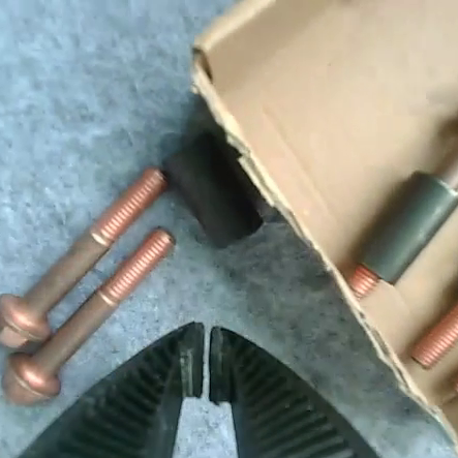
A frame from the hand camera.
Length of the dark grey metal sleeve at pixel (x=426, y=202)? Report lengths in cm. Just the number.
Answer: 3.4
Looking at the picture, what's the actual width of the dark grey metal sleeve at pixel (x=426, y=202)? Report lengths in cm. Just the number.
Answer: 1.5
